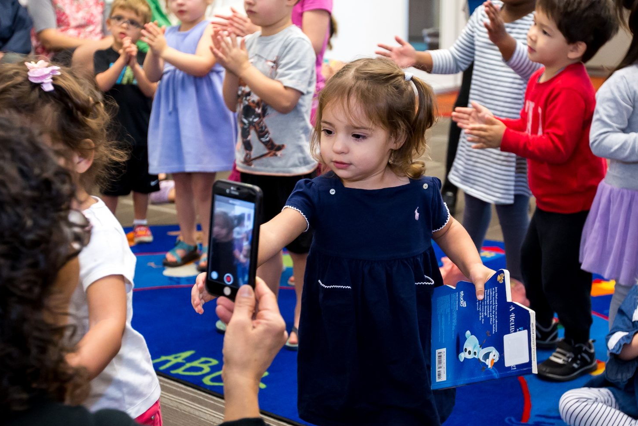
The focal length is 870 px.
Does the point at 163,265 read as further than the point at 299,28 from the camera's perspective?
Yes

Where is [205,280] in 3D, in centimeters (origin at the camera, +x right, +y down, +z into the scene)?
(-16, 10, 122)

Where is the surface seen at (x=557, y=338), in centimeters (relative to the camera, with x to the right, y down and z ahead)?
(78, 41, 284)

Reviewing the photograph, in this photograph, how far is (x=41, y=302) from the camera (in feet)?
2.47

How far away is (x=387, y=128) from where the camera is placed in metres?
1.64

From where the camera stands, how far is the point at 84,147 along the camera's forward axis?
1503mm

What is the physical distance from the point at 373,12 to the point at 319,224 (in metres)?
7.09

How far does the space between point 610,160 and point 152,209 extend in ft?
9.43

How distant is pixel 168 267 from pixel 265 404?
1.37m

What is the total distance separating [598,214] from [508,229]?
1.72 feet

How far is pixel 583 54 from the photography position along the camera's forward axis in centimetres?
247

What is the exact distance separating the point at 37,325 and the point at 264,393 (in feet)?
5.89

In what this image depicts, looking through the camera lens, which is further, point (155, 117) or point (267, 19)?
point (155, 117)

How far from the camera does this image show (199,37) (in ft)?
11.1

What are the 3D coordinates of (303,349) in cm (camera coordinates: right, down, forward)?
(-3, 27, 170)

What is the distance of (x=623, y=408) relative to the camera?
86.1 inches

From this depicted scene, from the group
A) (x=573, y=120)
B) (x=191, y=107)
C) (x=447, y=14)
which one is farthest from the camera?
(x=447, y=14)

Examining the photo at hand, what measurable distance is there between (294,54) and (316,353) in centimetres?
132

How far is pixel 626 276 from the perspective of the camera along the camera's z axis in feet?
7.92

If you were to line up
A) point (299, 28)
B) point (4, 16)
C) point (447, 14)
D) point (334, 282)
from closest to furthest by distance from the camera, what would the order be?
point (334, 282) → point (299, 28) → point (4, 16) → point (447, 14)

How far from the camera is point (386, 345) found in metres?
1.63

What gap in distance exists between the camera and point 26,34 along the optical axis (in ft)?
16.2
